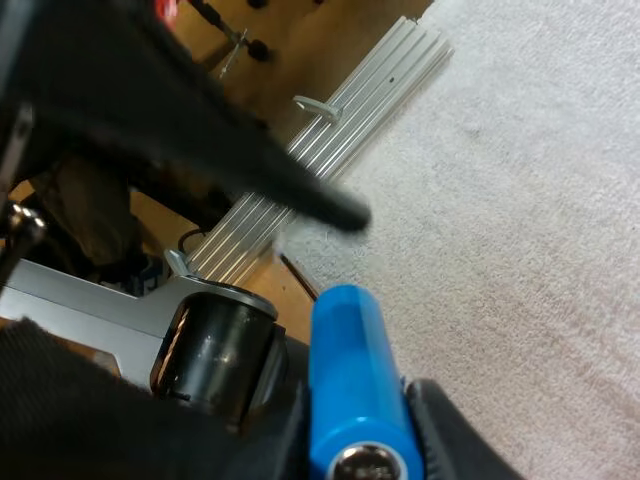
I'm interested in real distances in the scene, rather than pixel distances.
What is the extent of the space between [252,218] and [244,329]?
0.812 feet

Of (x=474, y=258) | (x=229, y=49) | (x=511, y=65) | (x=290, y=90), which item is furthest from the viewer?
(x=229, y=49)

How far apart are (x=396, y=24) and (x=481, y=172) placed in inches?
8.55

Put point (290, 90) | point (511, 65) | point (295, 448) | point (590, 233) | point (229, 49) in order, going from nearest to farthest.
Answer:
point (295, 448)
point (590, 233)
point (511, 65)
point (290, 90)
point (229, 49)

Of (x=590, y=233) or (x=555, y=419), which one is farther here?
(x=590, y=233)

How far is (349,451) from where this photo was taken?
0.085 m

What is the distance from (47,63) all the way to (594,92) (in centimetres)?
45.8

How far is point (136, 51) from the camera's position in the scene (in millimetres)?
123

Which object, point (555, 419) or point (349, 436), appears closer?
point (349, 436)

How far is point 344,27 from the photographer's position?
6.306ft

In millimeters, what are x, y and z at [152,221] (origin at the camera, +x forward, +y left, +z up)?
(2114, 605, 97)

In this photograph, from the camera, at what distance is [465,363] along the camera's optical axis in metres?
0.448

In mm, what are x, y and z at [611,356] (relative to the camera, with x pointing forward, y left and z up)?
(392, -181, -68)

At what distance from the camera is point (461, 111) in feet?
1.817

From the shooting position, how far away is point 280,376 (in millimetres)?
427

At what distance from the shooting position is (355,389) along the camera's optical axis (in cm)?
9.4

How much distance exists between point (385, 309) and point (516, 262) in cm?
11.4

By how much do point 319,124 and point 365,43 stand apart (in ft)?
4.225

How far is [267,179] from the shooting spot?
0.140m

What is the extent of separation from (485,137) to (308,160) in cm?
18.2

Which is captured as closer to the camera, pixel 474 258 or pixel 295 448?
pixel 295 448

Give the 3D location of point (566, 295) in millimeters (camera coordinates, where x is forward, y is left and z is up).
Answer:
(426, -166, -32)

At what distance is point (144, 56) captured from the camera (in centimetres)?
12.4
